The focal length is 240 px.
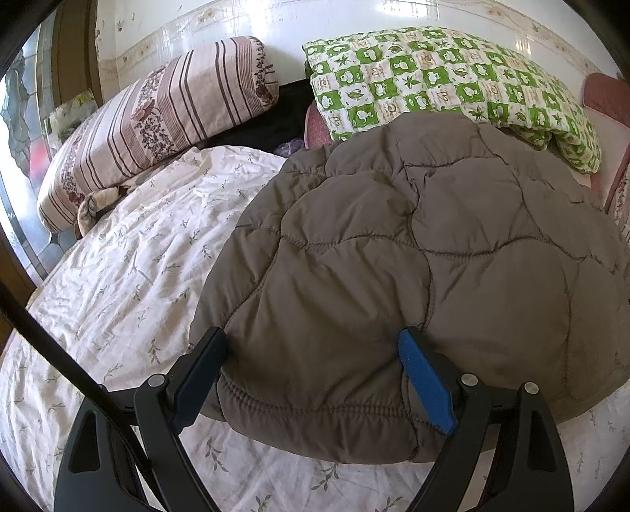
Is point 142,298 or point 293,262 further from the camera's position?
point 142,298

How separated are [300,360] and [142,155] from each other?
0.528 meters

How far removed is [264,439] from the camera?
9.9 cm

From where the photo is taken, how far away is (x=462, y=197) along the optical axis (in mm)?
136

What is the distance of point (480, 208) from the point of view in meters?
0.127

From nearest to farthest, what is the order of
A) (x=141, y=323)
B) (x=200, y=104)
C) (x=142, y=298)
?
(x=141, y=323) → (x=142, y=298) → (x=200, y=104)

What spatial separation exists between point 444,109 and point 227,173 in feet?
1.291

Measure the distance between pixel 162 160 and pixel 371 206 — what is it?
1.617ft

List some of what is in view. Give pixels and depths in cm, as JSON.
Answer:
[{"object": "jacket", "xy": [393, 256], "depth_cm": 13.1}, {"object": "green checked quilt", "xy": [433, 79], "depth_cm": 26.4}, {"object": "floral bedsheet", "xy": [130, 275], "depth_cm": 25.4}]

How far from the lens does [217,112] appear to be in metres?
0.383

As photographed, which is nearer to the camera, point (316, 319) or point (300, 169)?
point (316, 319)

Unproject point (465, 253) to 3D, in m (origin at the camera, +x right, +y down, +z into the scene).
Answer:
(0.087, -0.006, 0.120)

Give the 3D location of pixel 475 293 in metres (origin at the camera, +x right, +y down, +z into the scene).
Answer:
(0.083, 0.015, 0.105)

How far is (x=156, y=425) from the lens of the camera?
46mm

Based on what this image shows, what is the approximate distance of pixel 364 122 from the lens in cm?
32.5

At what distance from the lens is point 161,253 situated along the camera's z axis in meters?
0.285

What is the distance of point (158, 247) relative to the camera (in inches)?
11.67

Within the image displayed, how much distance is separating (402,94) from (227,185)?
33.0 centimetres
